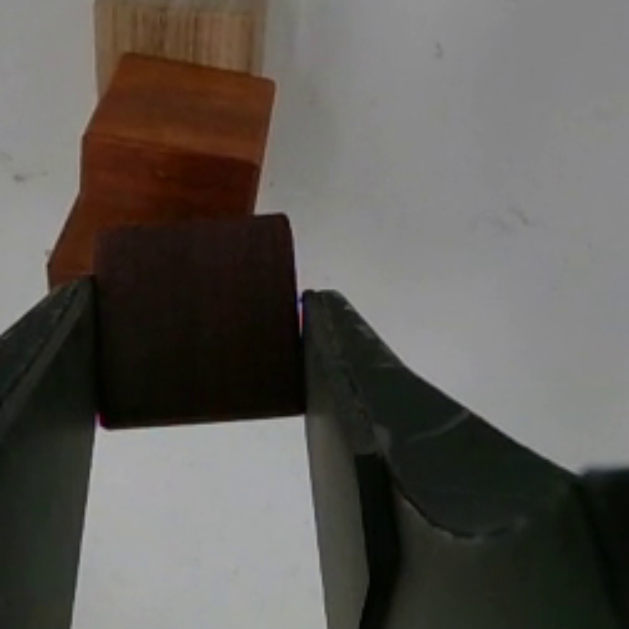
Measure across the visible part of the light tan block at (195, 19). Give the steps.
Actual span: about 3.1 cm
Opposite edges: (96, 19), (265, 19)
Span in the image = 265 - 96 = 169 px
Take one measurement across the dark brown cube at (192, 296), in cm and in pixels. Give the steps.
Actual span: about 3.0 cm
Opposite edges: (186, 223), (203, 422)
Span in the image = sqrt((203 - 186)^2 + (422 - 223)^2) = 200 px
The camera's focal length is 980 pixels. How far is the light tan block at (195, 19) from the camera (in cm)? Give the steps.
Depth = focal length * actual span / span in the image = 980 * 3.1 / 169 = 18.0 cm
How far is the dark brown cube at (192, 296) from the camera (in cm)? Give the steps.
Depth = focal length * actual span / span in the image = 980 * 3.0 / 200 = 14.7 cm
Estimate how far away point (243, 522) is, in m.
0.30
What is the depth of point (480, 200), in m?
0.23
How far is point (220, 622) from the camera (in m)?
0.34
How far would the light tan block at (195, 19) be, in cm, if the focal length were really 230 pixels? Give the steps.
Depth = focal length * actual span / span in the image = 230 * 3.1 / 169 = 4.2 cm
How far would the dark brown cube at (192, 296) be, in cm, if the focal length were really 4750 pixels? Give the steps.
Depth = focal length * actual span / span in the image = 4750 * 3.0 / 200 = 71.2 cm
